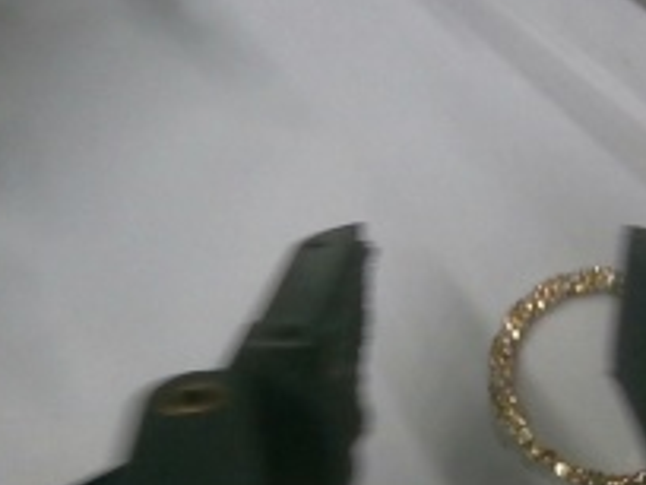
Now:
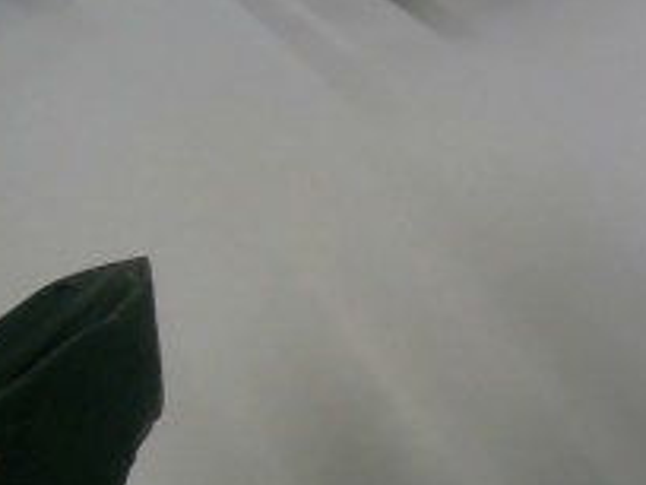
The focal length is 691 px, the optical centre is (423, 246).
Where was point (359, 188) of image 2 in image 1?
out of view
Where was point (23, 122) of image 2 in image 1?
[241, 283]
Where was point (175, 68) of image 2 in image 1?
[460, 202]
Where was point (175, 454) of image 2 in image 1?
out of view
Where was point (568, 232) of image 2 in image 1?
out of view
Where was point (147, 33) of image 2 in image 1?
[401, 133]
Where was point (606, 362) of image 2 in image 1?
out of view
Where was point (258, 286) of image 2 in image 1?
out of view
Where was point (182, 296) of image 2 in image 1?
out of view
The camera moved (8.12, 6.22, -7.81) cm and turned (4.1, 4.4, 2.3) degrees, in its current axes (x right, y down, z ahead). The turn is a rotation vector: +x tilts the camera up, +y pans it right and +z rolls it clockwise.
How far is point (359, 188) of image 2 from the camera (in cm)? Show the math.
Same point in image 1: out of view, so can't triangulate
Depth ≈ 19.3 cm
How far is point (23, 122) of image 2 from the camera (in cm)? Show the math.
Same point in image 1: (241, 283)
Lens distortion: small
Corrected for the turn = (241, 283) rotated by (-4.1, -4.4, -2.3) degrees = (184, 343)
Parallax in y = 343 − 122 = 221 px
Pixels from centre = 343 − 246 = 97 px
Depth = (focal length × move down − pixels from centre × move ahead) / parallax = (691 × 6.22 − 97 × (-7.81)) / 221 = (4298.02 − (-757.57)) / 221 = 5055.59 / 221 = 22.9 cm
